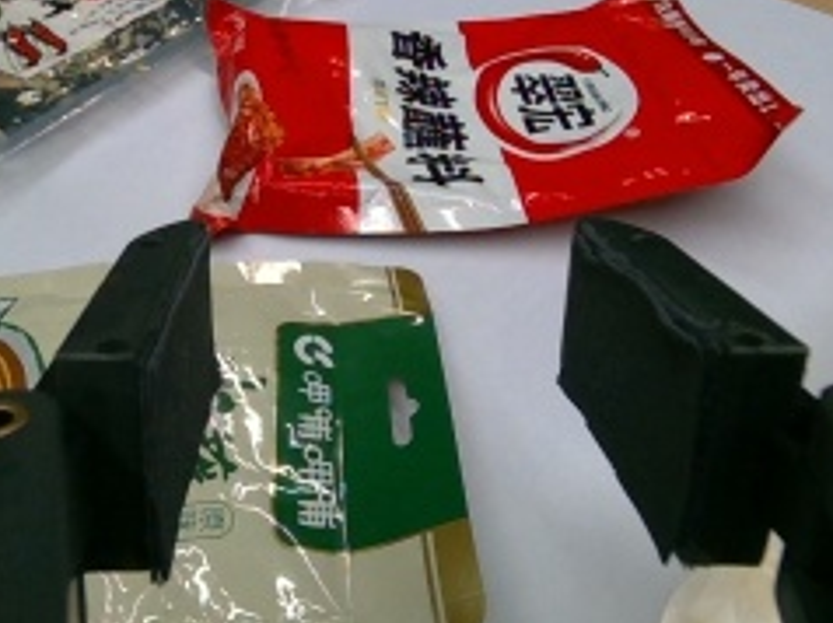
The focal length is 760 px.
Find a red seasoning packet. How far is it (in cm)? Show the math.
Position in the image: (551, 117)
Endpoints: (233, 121), (771, 86)
Span in the image = √((771 − 233)² + (121 − 86)²) = 539 px
Actual span ≈ 20.1 cm
Depth = focal length × actual span ÷ span in the image = 760 × 20.1 ÷ 539 = 28.3 cm
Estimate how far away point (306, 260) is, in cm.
26.5
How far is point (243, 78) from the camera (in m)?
0.306
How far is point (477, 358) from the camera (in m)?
0.232
